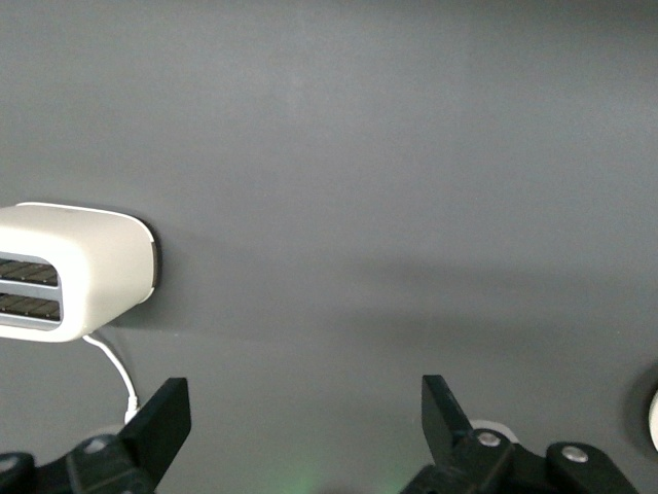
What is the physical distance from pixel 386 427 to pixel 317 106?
0.48 meters

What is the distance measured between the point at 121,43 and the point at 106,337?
0.43 m

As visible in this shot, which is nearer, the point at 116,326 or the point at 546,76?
the point at 546,76

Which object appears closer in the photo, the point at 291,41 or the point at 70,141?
the point at 291,41

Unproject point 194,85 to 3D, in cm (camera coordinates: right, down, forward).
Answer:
(-18.2, -22.0, 52.6)

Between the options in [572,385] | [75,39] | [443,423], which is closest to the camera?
[443,423]

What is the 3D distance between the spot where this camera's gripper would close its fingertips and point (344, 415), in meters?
0.50

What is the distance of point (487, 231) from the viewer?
0.53 meters

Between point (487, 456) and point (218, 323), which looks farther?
point (218, 323)

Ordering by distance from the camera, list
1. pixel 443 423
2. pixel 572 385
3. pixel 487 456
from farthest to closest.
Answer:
pixel 572 385 > pixel 443 423 > pixel 487 456

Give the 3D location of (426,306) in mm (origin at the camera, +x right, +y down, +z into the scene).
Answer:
(133, 78, 566)

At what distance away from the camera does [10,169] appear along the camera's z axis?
0.58m

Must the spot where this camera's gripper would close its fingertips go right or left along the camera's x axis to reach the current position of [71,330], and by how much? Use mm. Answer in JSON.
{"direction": "left", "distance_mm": 286}

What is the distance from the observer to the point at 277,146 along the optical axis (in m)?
0.54

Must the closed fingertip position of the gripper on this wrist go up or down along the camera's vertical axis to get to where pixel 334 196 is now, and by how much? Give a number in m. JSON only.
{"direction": "up", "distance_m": 0.137}

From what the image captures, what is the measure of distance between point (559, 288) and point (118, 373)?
0.68 metres

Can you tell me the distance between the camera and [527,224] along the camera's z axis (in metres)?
0.53

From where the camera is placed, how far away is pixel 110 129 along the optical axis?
0.55 meters

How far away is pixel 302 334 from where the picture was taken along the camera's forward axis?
59.5cm

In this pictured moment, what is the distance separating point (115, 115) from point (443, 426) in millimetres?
592

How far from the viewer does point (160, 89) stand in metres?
0.53

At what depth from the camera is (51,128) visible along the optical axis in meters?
0.56

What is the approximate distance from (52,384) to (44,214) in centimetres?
32.0

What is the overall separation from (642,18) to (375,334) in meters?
0.51

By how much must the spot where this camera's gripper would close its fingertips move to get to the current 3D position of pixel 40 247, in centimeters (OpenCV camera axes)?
(-30.0, -6.6, 25.6)

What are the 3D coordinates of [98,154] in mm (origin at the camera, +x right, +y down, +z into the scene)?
(-332, -137, 561)

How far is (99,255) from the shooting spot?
1.501 feet
